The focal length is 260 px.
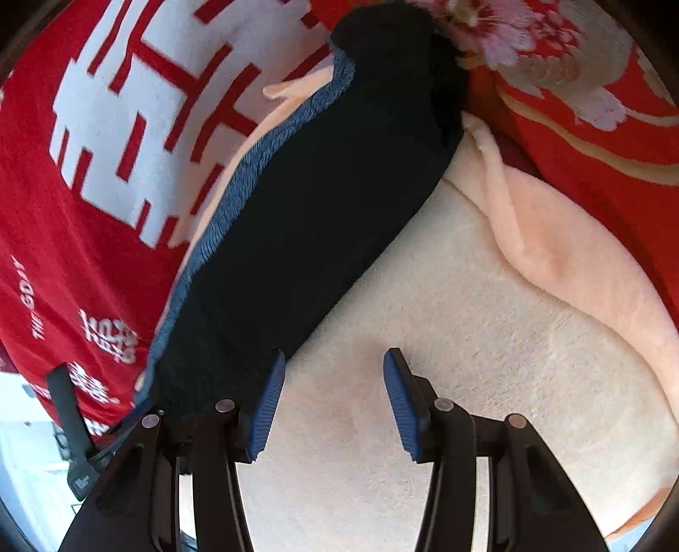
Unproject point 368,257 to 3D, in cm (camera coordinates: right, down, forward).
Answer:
(1.7, -1.5, 13.0)

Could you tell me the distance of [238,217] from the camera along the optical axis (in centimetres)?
19.5

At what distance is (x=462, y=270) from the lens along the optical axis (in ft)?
0.352

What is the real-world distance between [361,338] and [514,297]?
7.8cm

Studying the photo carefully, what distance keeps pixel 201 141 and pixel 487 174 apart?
24.4 centimetres

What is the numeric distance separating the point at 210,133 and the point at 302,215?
0.507 ft

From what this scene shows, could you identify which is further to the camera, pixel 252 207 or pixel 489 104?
pixel 252 207

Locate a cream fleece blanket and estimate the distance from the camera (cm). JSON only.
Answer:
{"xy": [488, 340], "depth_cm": 9.6}

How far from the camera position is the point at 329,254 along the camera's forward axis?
139mm

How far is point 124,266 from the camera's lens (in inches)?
10.00

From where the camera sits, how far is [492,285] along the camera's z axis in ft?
0.322

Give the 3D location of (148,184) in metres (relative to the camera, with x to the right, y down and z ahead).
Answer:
(-0.192, -0.104, 0.202)

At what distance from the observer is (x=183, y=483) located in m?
0.207

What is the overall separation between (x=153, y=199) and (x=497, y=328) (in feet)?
1.011

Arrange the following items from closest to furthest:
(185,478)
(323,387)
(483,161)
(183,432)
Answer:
1. (183,432)
2. (483,161)
3. (323,387)
4. (185,478)

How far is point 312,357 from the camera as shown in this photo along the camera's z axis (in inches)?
5.91

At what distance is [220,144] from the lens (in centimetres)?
21.7

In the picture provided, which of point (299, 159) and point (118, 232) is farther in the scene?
point (118, 232)
